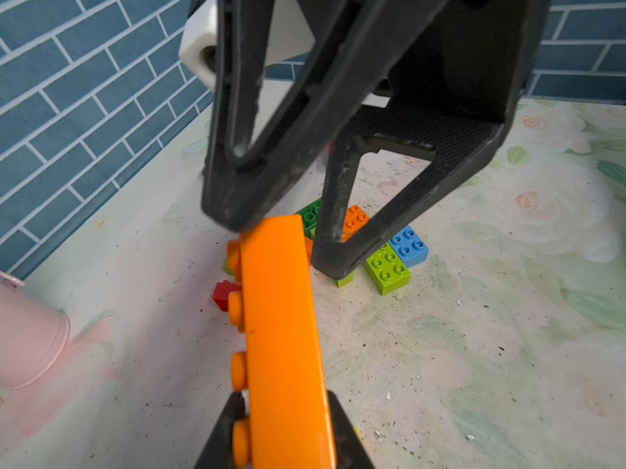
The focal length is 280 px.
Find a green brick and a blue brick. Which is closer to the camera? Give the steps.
Green brick: at (385, 267), depth ≈ 30.2 cm
Blue brick: at (39, 62), depth ≈ 40.1 cm
Depths: 30.2 < 40.1
Closer to the camera: green brick
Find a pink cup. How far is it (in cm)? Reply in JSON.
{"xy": [3, 341], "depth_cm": 29.3}
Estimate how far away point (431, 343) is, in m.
0.269
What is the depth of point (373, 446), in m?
0.234
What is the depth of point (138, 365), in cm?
31.8
